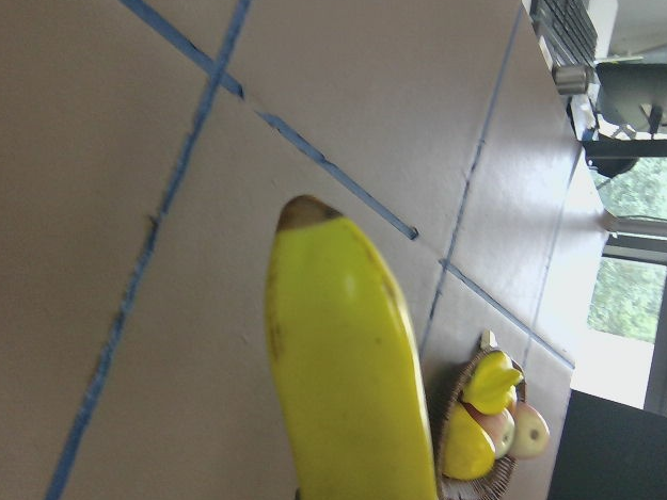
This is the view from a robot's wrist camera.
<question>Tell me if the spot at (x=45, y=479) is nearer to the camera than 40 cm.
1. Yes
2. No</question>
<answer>1</answer>
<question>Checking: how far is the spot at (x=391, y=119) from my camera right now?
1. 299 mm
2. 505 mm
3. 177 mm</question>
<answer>2</answer>
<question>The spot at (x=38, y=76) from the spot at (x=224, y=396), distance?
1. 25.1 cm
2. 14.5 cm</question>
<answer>1</answer>
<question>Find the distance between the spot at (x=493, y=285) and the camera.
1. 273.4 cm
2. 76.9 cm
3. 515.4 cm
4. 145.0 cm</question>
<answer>2</answer>
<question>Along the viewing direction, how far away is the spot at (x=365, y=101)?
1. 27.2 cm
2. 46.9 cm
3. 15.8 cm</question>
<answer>2</answer>
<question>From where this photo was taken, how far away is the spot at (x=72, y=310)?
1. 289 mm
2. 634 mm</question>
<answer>1</answer>
